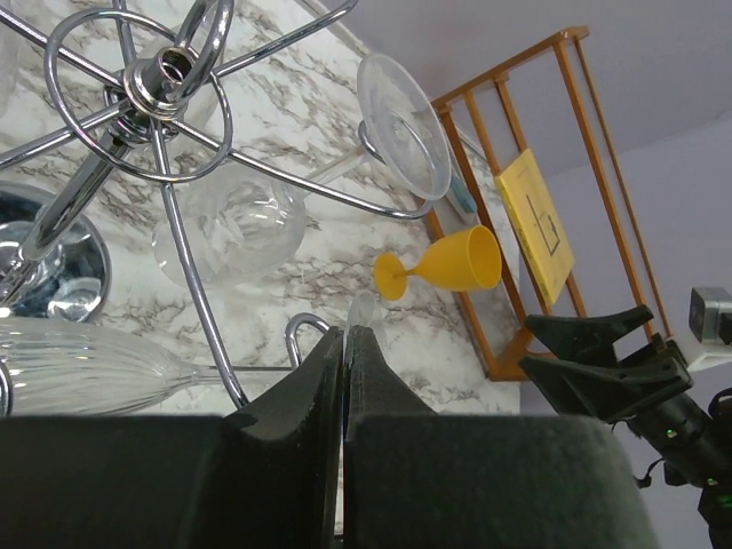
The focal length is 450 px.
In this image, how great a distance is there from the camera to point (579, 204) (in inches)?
39.55

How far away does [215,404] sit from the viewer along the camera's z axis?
46.4 cm

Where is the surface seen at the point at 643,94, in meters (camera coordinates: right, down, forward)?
(0.494, -0.337, 0.802)

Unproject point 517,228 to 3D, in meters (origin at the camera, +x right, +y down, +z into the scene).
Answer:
(0.214, -0.076, 0.651)

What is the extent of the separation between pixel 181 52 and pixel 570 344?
0.452m

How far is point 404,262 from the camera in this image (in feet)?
2.364

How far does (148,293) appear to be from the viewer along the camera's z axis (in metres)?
0.435

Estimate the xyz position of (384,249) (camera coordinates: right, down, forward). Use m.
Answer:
(0.023, -0.047, 0.691)

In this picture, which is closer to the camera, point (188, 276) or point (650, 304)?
point (188, 276)

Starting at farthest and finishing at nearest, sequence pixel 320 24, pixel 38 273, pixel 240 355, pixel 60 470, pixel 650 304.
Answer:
pixel 650 304, pixel 240 355, pixel 38 273, pixel 320 24, pixel 60 470

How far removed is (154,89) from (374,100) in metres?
0.093

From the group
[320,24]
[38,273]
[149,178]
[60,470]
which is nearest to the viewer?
[60,470]

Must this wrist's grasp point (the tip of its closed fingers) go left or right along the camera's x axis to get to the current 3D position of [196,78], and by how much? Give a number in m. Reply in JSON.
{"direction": "left", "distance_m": 0.036}

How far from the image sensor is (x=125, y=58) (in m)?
0.140

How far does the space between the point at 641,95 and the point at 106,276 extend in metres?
0.898

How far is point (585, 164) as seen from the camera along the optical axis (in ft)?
3.325

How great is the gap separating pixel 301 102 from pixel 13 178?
1.183 ft

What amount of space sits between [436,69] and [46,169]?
0.639 m

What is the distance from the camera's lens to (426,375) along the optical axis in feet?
2.331

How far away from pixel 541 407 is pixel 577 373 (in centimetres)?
58.8

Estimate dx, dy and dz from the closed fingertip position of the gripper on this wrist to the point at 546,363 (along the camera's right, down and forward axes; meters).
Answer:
(0.160, 0.053, 0.238)

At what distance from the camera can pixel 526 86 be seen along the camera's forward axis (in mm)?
815

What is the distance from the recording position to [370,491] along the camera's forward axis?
3.0 cm

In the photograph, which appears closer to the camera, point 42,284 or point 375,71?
point 375,71

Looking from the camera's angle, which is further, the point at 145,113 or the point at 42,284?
the point at 42,284

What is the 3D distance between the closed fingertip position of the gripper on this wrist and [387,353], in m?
0.515

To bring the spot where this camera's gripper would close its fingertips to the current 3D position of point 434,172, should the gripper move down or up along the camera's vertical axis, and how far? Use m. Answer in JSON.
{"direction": "up", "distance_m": 0.068}
